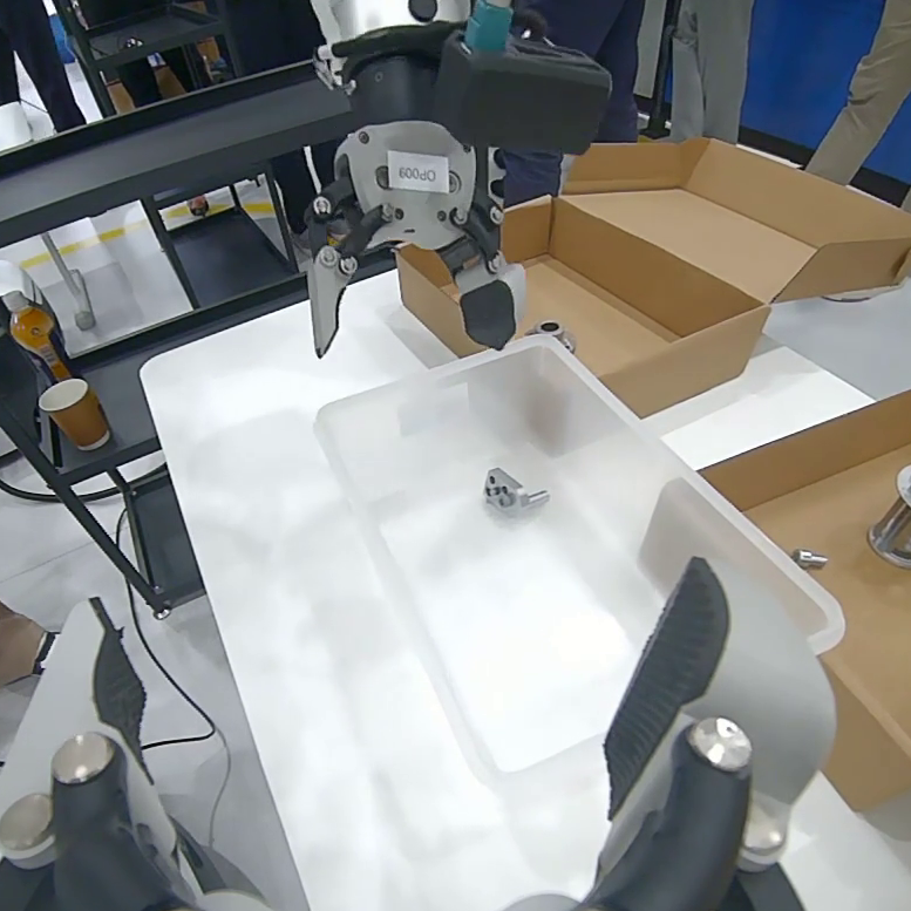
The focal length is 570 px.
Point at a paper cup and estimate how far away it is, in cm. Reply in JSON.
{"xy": [73, 406], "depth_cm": 86.4}
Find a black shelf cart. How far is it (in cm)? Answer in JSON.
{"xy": [192, 143], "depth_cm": 71.8}
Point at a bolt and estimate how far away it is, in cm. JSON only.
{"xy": [719, 741], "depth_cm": 7.4}
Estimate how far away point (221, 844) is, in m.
0.924
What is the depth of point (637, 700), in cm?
9.4
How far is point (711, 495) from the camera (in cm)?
32.7
